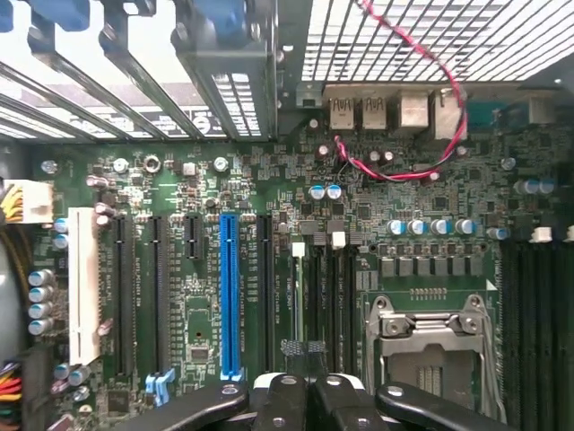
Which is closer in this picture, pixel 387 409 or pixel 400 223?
pixel 387 409

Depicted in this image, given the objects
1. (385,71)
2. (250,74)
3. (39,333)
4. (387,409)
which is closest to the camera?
(387,409)

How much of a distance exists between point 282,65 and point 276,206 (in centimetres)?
8.1

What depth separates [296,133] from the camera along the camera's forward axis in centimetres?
20.9

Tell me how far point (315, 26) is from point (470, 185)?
14.2 cm

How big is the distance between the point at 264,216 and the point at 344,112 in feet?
0.238

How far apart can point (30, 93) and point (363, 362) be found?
20.8 cm

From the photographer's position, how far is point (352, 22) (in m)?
0.120

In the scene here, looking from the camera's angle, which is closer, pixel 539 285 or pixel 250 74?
pixel 250 74

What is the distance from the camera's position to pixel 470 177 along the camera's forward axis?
0.693 feet

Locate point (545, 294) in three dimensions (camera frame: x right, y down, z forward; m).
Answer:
(0.155, 0.045, 0.208)

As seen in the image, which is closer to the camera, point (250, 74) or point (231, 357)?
point (250, 74)

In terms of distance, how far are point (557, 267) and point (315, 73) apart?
182mm

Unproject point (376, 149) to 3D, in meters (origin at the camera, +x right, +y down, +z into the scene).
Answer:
(0.053, -0.041, 0.208)

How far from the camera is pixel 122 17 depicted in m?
0.098

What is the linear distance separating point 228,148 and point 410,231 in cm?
11.8

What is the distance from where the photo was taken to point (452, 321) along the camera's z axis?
8.14 inches

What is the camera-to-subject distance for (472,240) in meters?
0.210

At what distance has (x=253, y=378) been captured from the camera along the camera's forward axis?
0.679 feet

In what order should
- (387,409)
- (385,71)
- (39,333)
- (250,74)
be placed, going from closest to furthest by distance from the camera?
1. (387,409)
2. (250,74)
3. (385,71)
4. (39,333)

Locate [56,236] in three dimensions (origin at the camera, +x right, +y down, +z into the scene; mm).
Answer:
(-135, 10, 206)

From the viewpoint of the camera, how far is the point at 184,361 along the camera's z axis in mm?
207

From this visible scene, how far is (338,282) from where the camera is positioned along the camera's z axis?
0.207 metres
